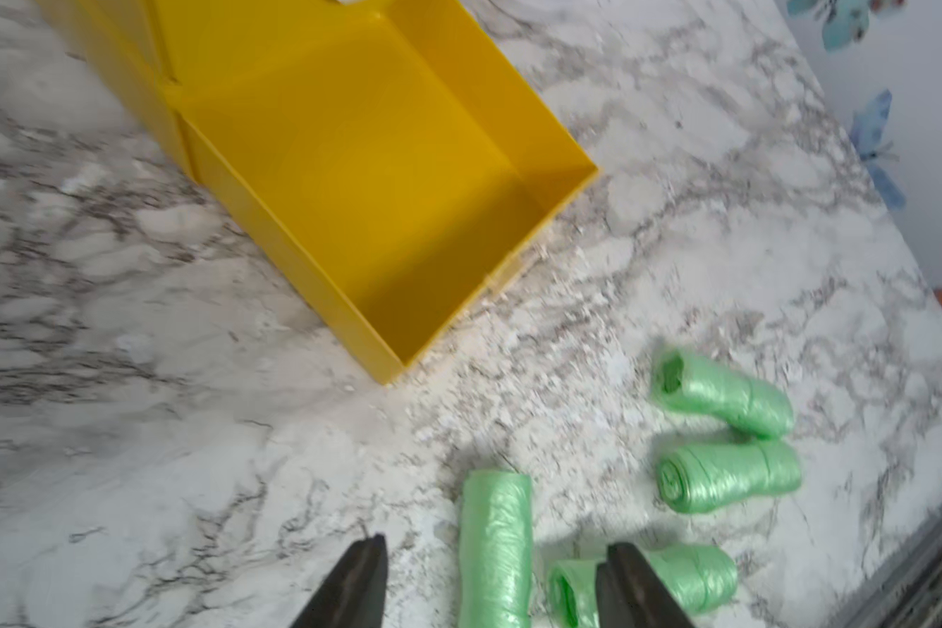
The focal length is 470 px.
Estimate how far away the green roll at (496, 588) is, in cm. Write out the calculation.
Actual size: about 3.5 cm
Opposite edges: (460, 586), (529, 590)
Size in pixels = sqrt((529 - 460)^2 + (590 - 586)^2) = 69 px
Depth = focal length * actual size / size in pixels = 470 * 3.5 / 69 = 23.8 cm
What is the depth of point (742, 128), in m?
0.50
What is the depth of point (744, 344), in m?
0.40
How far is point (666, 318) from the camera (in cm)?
37.7
